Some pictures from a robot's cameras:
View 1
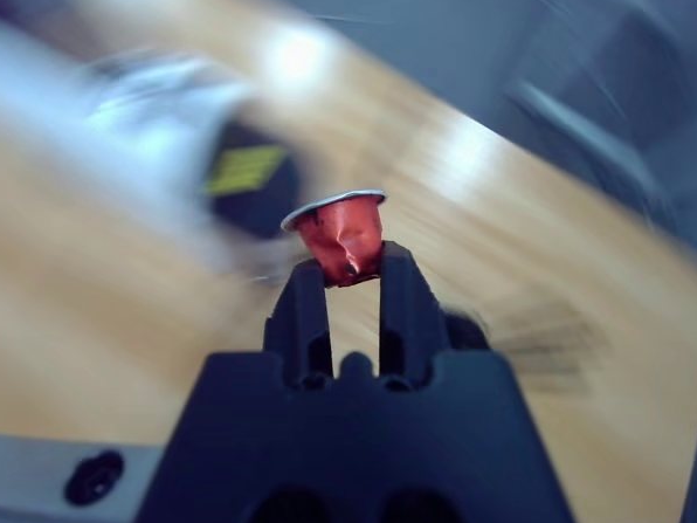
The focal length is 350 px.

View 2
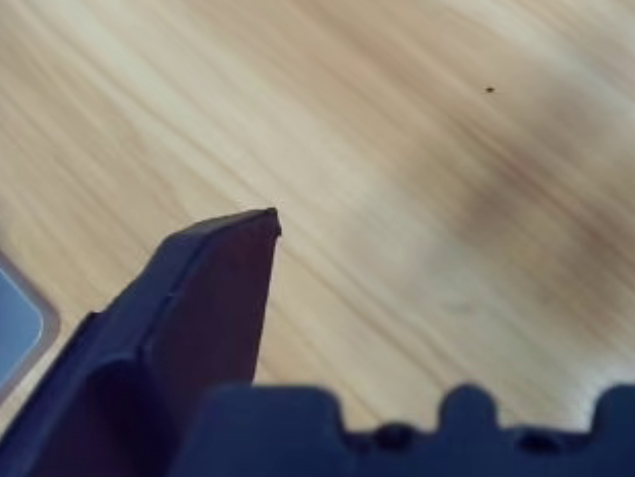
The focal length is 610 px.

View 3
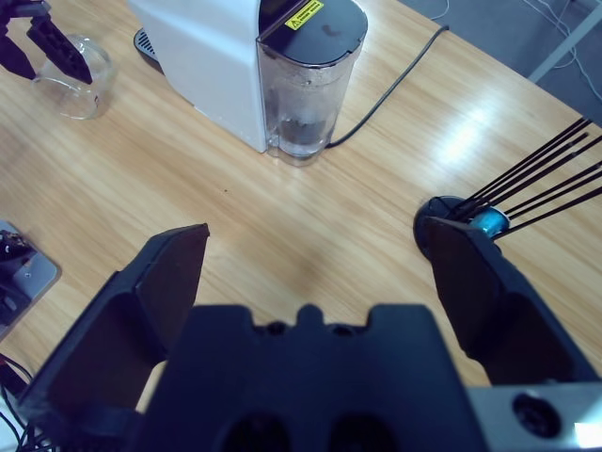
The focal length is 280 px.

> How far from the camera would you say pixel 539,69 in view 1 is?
60.1 inches
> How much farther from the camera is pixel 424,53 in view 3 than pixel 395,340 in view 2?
9.3 inches
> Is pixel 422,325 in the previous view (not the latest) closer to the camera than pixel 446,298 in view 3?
No
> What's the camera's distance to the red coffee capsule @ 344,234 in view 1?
4.6 inches
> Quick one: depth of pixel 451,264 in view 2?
9.4 inches
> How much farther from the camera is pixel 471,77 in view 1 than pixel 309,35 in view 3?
52.5 inches
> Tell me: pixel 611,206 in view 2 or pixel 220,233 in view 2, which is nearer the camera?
Pixel 220,233 in view 2
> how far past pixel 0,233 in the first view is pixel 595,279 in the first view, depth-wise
5.2 inches
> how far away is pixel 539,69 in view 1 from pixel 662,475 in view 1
63.9 inches
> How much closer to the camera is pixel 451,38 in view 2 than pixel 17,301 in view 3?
1.7 inches
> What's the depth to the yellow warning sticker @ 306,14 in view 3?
9.9 inches
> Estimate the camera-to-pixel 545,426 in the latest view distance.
1.8 inches
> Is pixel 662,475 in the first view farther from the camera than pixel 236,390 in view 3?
Yes
